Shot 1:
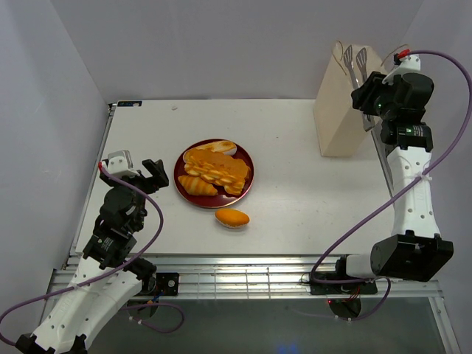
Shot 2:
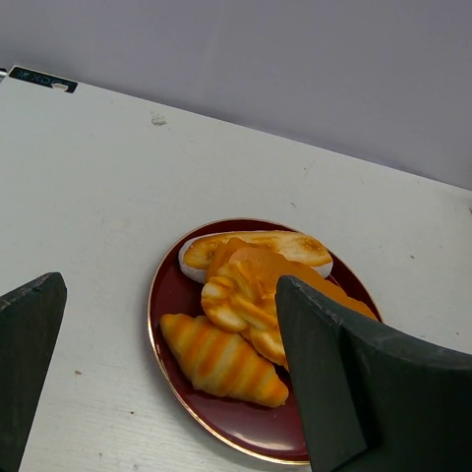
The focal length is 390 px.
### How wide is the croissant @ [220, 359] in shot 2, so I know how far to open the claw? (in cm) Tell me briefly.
6 cm or so.

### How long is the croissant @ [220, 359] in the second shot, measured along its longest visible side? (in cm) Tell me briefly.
Around 15 cm, longest side.

